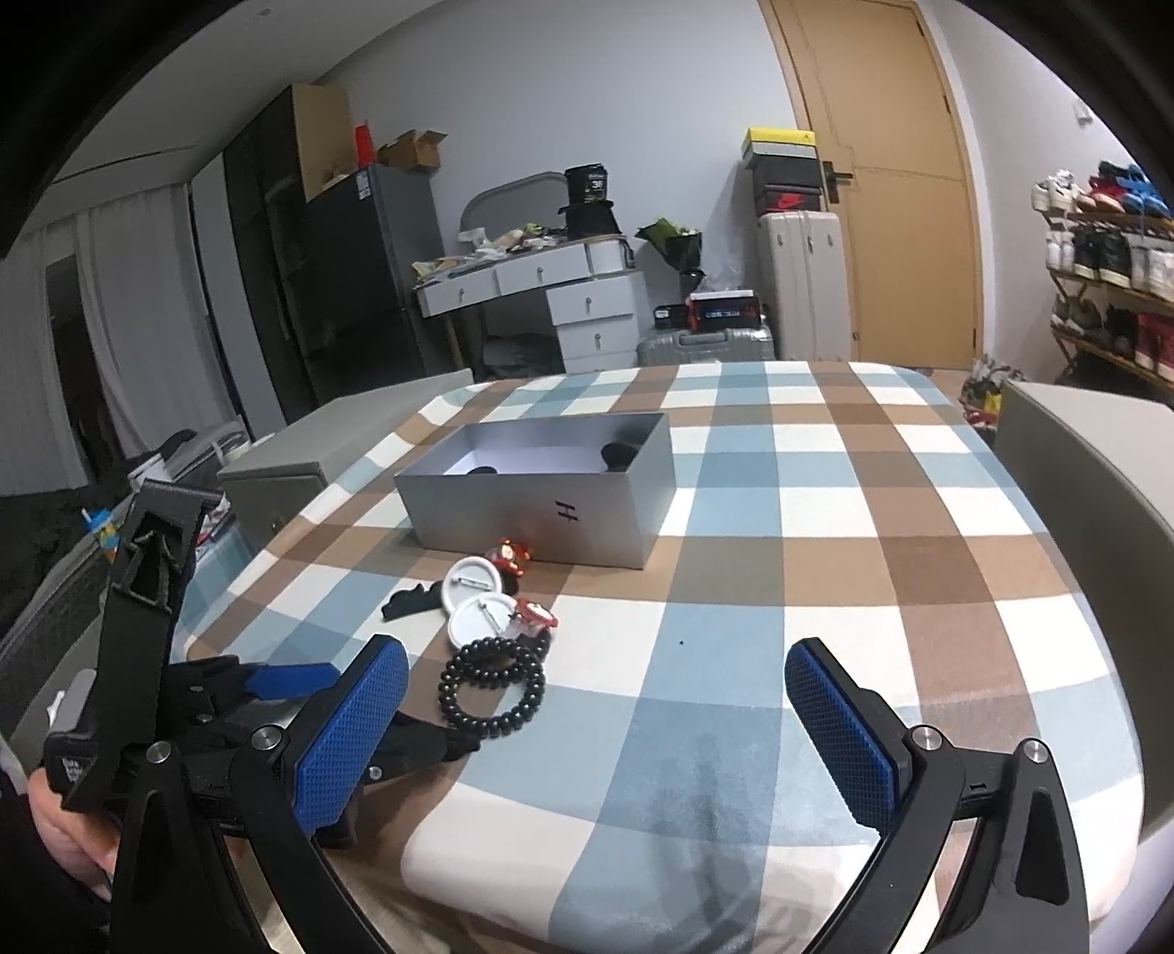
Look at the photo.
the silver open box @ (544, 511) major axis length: 7.8 in
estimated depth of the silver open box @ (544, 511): 10.6 in
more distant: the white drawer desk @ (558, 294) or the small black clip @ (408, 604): The white drawer desk
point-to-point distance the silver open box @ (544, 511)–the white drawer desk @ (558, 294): 64.0 in
